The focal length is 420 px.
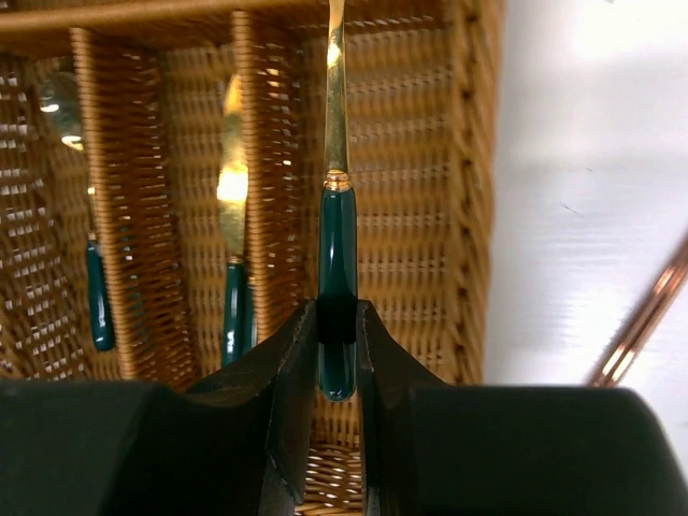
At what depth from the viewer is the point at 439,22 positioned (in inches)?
7.75

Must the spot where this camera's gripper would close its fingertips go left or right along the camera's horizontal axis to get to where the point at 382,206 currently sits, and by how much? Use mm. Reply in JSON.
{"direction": "right", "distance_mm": 21}

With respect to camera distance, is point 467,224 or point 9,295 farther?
point 9,295

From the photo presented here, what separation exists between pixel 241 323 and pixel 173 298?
0.047 m

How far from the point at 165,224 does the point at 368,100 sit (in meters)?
0.143

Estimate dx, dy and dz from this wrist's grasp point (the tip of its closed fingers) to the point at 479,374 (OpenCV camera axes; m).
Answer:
(0.062, 0.034, 0.039)

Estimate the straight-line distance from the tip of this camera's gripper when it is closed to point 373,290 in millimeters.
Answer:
96

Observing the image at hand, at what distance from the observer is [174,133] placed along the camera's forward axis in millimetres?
249

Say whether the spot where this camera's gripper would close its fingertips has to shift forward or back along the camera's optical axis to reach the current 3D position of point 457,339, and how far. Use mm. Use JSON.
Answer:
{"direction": "forward", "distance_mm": 37}

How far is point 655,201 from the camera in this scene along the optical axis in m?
0.208

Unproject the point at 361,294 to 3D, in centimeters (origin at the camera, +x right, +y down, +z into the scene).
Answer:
(0.5, 2.3, 24.6)

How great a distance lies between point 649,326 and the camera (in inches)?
8.80

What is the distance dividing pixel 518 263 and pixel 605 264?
4.4cm

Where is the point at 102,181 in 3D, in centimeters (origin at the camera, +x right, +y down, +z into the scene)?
(-12.7, -3.7, 21.2)

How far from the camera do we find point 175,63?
0.236 m

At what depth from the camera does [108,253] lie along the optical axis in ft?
0.724

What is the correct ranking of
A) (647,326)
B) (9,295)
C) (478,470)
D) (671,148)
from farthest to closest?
1. (9,295)
2. (647,326)
3. (671,148)
4. (478,470)

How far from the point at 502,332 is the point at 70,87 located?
0.931 ft

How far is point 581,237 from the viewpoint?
220 mm

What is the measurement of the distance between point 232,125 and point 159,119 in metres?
0.049

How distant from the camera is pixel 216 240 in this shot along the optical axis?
261 millimetres

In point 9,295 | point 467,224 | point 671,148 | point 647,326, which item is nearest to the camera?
point 467,224

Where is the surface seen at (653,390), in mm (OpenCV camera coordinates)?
(167, 76, 232)

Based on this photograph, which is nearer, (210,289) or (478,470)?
(478,470)

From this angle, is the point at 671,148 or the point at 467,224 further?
the point at 671,148

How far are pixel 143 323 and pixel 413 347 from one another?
0.519 ft

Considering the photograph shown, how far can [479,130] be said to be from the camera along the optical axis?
16.0 centimetres
